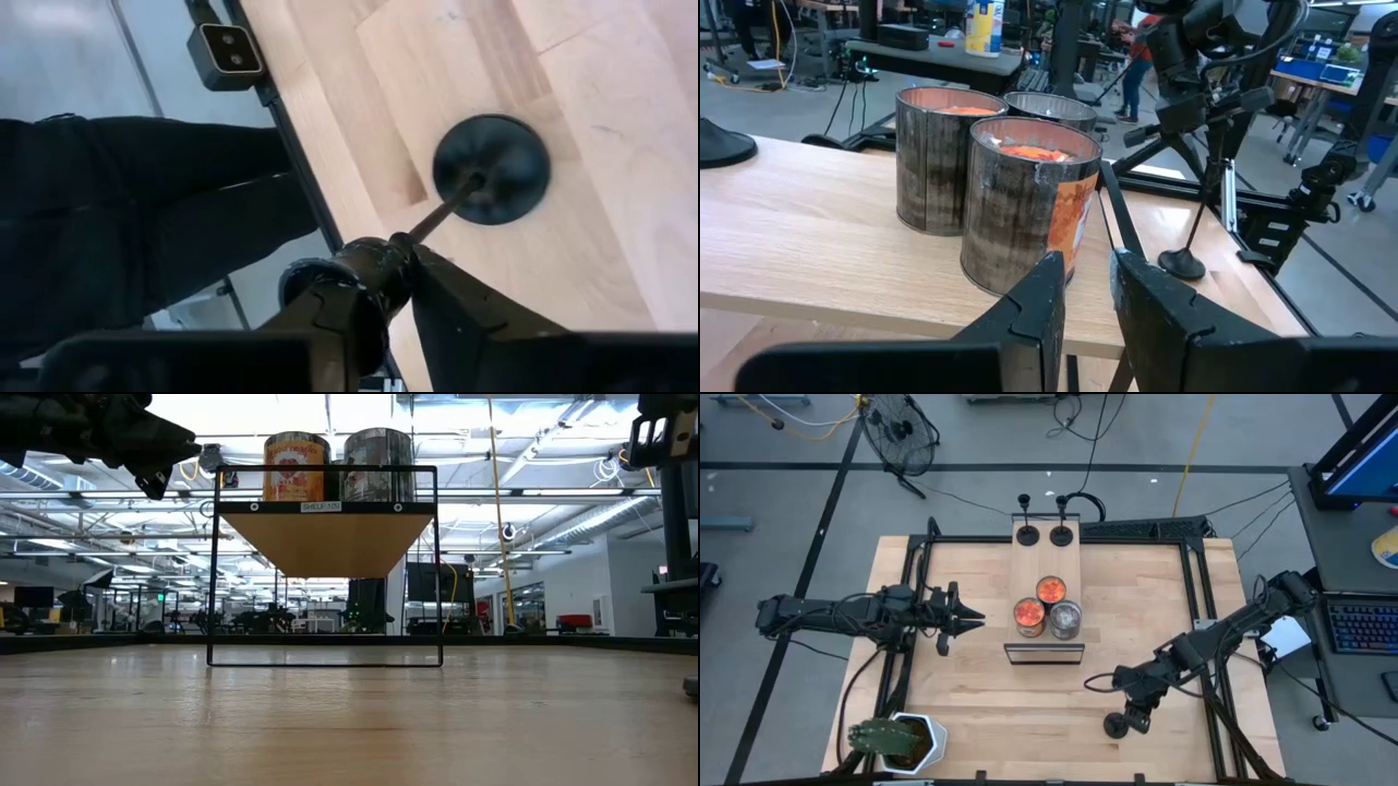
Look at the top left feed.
the candle stick holder at (492, 170) left/right of gripper ... right
forward gripper travel left to the candle stick holder at (492, 170) (centimeters) ... 10.2
